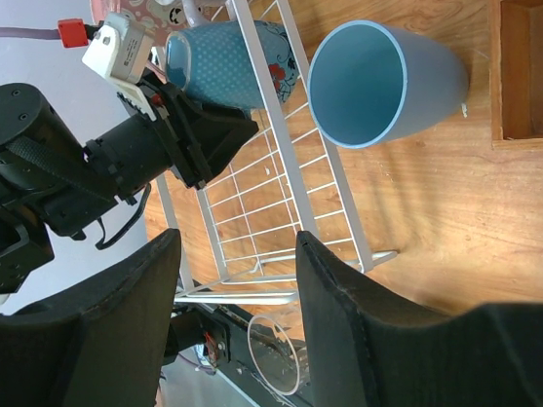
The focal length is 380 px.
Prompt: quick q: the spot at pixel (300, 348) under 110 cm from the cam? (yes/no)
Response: yes

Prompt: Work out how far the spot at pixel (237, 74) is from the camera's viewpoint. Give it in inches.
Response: 13 in

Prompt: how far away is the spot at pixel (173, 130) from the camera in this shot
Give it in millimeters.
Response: 303 mm

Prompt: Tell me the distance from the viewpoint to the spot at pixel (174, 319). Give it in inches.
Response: 27 in

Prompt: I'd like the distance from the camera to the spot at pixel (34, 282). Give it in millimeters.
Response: 810 mm

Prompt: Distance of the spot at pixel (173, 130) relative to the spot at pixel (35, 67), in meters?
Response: 0.65 m

